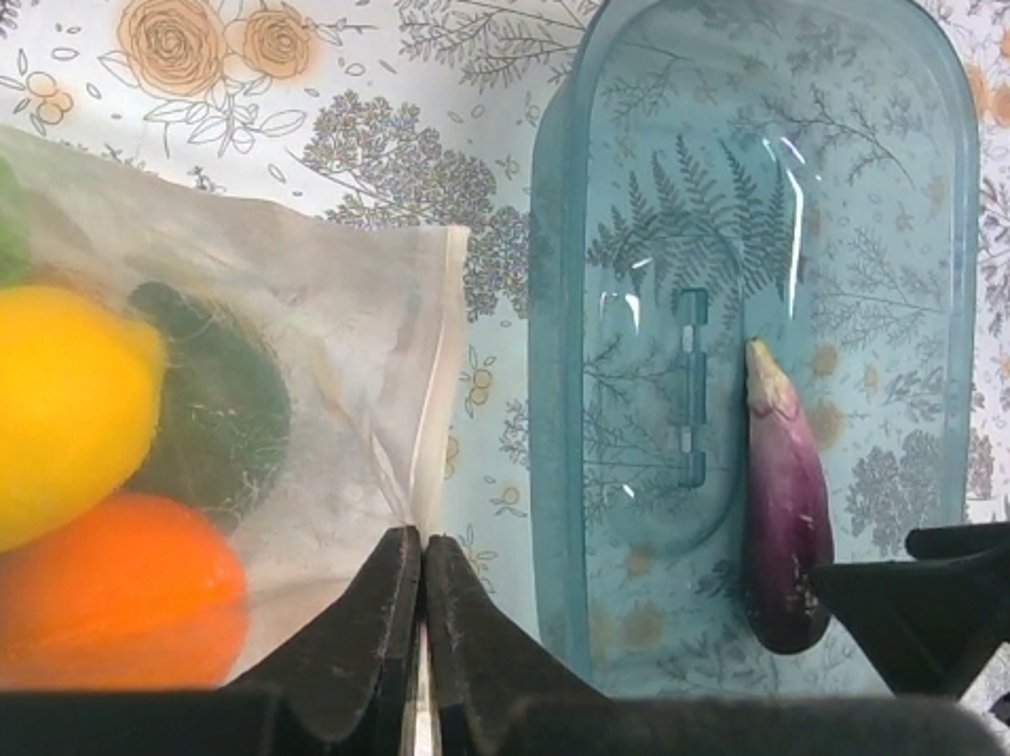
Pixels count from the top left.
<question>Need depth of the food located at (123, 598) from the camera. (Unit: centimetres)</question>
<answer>About 25.0 centimetres from the camera.</answer>
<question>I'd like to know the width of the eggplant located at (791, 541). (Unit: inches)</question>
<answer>1.6 inches</answer>
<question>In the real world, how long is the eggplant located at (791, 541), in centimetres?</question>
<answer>15.1 centimetres.</answer>
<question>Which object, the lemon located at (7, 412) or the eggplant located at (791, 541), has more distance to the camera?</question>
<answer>The eggplant is further away.</answer>
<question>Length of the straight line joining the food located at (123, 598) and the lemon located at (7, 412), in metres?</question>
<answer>Looks like 0.067 metres.</answer>
